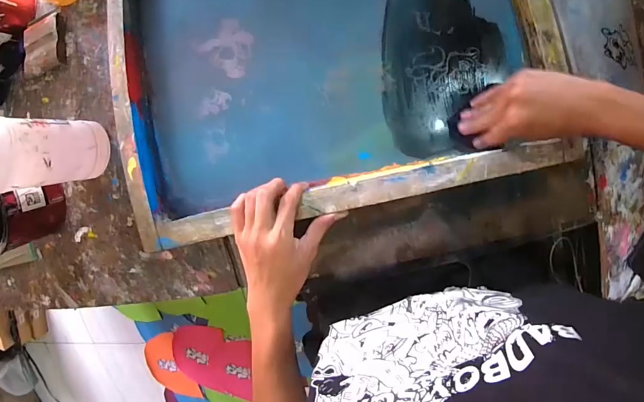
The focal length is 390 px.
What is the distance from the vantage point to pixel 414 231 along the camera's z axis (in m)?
0.600

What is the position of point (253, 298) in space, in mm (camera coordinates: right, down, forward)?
(-80, 110, 423)

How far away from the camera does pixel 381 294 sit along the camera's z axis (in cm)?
57.5

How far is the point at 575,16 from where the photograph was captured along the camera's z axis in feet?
1.280

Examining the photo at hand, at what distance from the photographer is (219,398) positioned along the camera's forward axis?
1.238 metres

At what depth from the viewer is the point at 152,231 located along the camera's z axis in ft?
1.467

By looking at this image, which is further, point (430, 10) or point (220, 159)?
point (220, 159)

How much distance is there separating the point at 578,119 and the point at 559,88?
1.36 inches

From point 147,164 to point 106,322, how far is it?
43.84 inches

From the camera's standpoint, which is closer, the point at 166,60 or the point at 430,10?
the point at 430,10

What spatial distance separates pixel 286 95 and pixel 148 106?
0.622ft

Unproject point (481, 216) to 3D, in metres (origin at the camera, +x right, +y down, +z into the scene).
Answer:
(0.206, 0.022, 0.470)

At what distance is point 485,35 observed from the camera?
40.1 cm

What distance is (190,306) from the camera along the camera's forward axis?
120.7 cm

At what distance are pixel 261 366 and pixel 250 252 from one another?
139mm

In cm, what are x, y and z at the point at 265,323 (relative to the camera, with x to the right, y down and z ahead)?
(-6.7, 13.6, 41.5)

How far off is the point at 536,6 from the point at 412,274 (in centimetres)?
41.3

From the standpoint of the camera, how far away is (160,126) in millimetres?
465

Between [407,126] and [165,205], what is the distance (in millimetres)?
325

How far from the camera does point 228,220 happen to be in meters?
0.434
